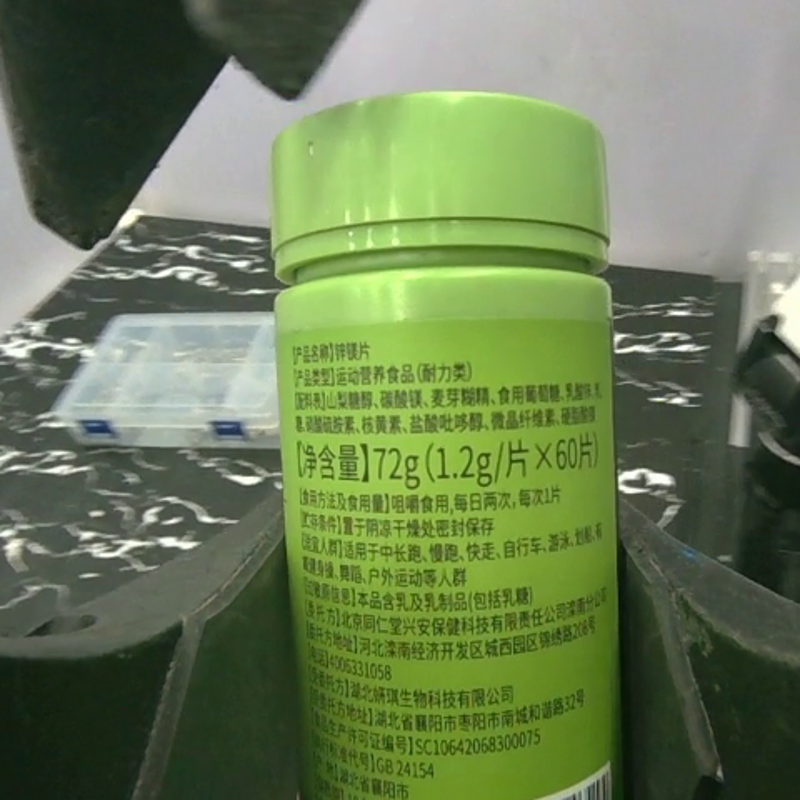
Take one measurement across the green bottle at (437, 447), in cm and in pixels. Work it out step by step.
Physical size ≈ 4.6 cm
Endpoints: (280, 452), (613, 443)
Size in pixels = √((613 − 280)² + (452 − 443)²) = 333 px
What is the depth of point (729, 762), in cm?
6.9
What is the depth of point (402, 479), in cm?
8.8
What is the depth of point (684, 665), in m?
0.083
